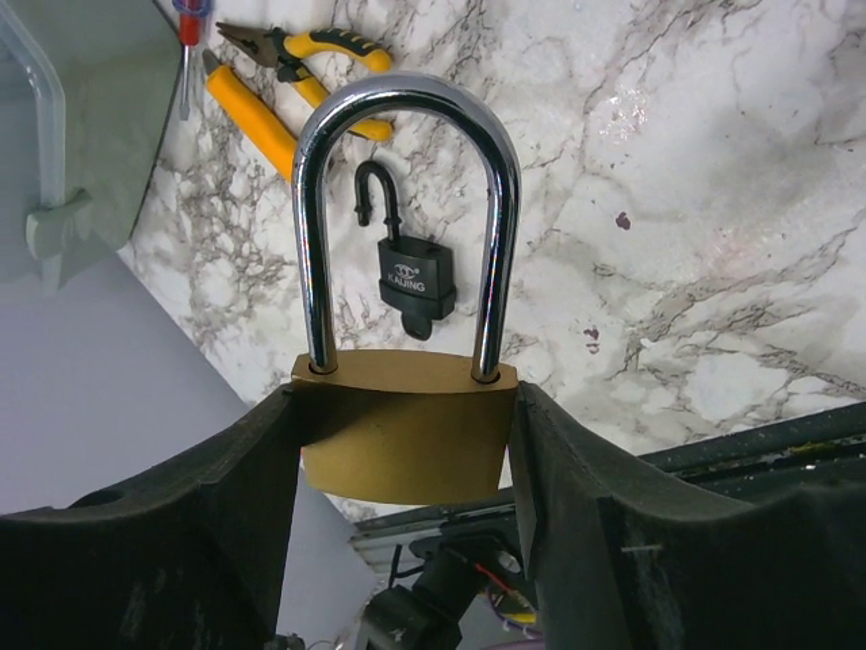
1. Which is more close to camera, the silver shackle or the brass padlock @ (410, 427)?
silver shackle
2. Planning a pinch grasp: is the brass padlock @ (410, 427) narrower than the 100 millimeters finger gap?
Yes
